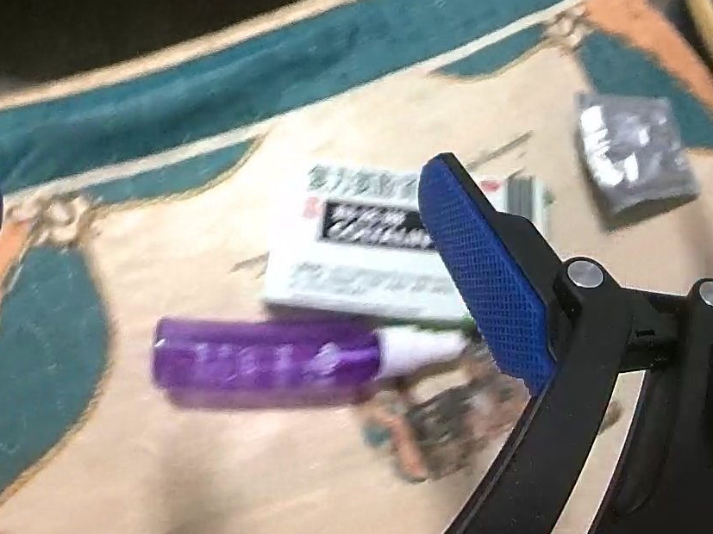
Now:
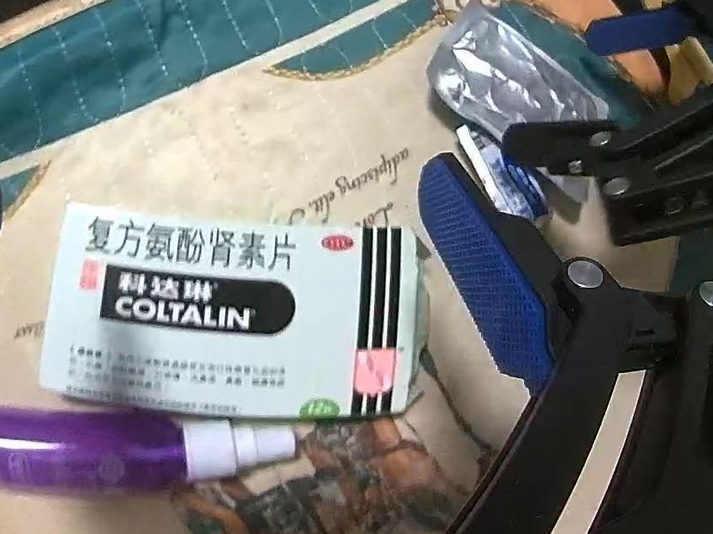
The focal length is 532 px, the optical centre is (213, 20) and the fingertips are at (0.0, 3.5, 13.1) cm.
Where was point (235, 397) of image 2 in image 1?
[420, 301]
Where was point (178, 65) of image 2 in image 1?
[363, 67]
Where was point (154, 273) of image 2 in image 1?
[361, 205]
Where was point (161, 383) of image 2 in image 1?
[365, 289]
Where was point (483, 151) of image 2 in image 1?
[585, 139]
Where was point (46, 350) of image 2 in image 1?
[270, 269]
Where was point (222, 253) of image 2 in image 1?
[409, 191]
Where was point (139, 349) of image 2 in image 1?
[349, 263]
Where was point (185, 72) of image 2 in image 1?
[369, 72]
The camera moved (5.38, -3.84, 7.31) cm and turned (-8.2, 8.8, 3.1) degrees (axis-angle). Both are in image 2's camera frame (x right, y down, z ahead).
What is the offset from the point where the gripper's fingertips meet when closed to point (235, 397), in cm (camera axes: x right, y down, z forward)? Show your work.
Match in image 1: (420, 301)
Lens distortion: too large to triangulate
Depth by eye ≈ 14.3 cm
Right of the camera ≈ 0.7 cm
Down from the camera ≈ 12.5 cm
Offset = (right, down, depth) - fingertips = (0.7, 12.5, 14.3) - (0.0, 3.5, 13.1) = (0.7, 9.0, 1.2) cm
If I closed now, would that point be between the fingertips? no
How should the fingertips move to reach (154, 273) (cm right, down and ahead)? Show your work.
Match in image 1: (361, 205)
Lens distortion: noticeable, but triangulation still works here
With the camera's turn undone = (361, 205) rotated by (8.2, -8.8, -3.1) degrees = (279, 113)
Shift in y = 113 - 273 = -160 px
Pixels from centre = 113 - 20 = 93 px
Depth = (focal length · move down - pixels from centre · move ahead) / shift = (532 · (-3.84) - 93 · 7.31) / (-160) = (-2042.88 - 679.83) / (-160) = -2722.71 / (-160) = 17.0 cm
Right of the camera ≈ -2.0 cm
Down from the camera ≈ 8.9 cm
Offset = (right, down, depth) - fingertips = (-2.0, 8.9, 17.0) - (0.0, 3.5, 13.1) = (-2.0, 5.4, 3.9) cm
If I closed now, would that point be between the fingertips? no
